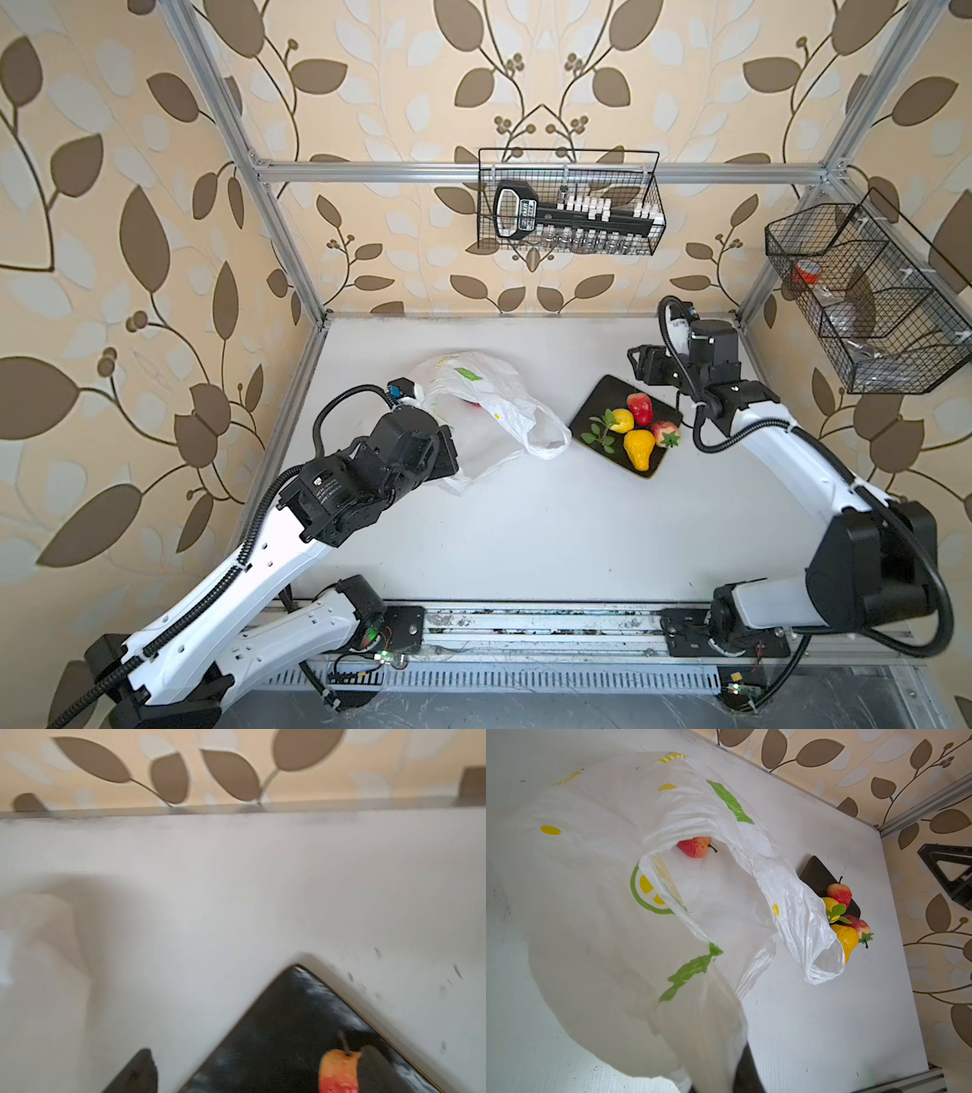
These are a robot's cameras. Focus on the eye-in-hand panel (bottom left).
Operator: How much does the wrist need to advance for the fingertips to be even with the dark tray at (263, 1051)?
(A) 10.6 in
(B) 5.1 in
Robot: (B)
